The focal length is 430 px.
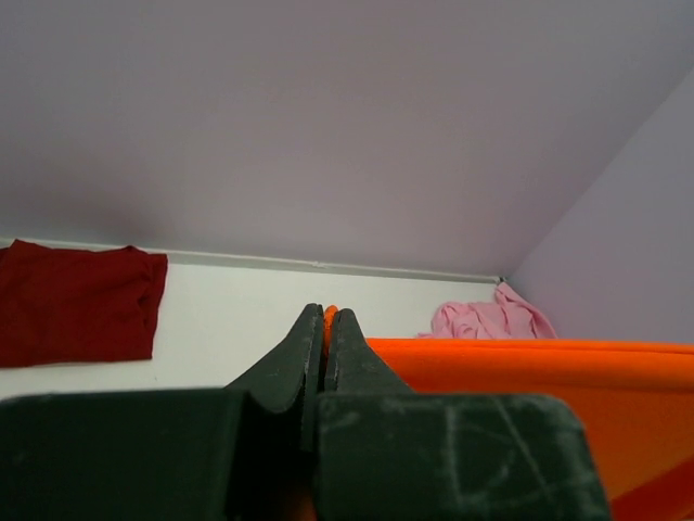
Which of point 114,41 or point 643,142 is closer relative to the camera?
point 114,41

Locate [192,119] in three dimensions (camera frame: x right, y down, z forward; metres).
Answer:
(-0.240, -0.223, 0.641)

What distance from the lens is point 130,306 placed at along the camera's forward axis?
0.668m

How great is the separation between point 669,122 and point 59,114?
41.17 inches

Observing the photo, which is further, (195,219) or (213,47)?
(195,219)

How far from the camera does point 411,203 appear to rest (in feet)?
2.863

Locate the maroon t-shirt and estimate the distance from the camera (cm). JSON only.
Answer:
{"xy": [71, 299], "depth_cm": 63.4}

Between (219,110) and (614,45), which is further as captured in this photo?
(614,45)

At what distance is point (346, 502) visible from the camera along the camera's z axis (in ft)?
0.096

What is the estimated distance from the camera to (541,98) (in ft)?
2.448

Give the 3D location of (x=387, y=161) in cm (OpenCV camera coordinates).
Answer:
(6.9, -19.3, 77.8)

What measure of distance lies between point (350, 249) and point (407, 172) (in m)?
0.219

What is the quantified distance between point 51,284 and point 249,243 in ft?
1.119

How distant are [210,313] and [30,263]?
0.287m

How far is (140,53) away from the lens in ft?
1.830

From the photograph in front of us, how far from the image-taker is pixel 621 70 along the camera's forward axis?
737mm

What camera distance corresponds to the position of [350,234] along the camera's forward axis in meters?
0.903

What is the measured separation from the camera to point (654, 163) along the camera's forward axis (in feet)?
2.703
